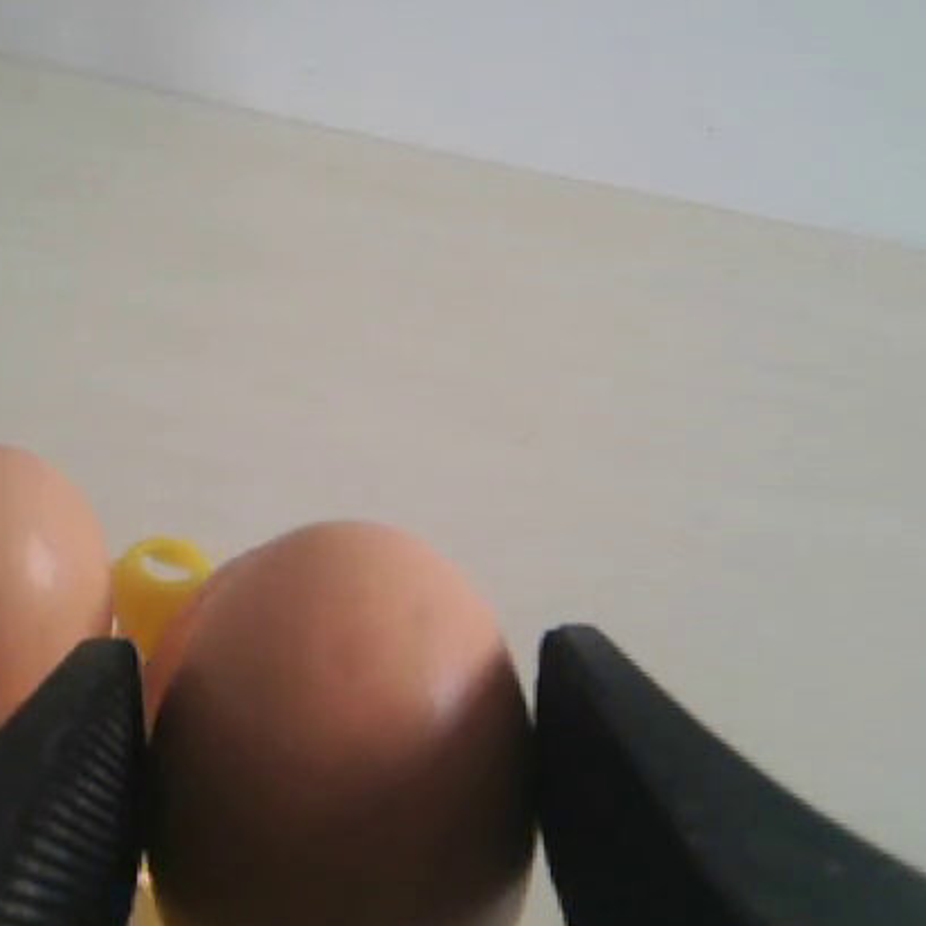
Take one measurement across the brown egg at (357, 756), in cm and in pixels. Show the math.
Real size ≈ 3.8 cm
Edges: (151, 756), (527, 756)
Apparent size = 527 - 151 = 376 px
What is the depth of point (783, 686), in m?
0.269
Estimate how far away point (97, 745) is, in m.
0.099
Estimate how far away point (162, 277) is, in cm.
33.9
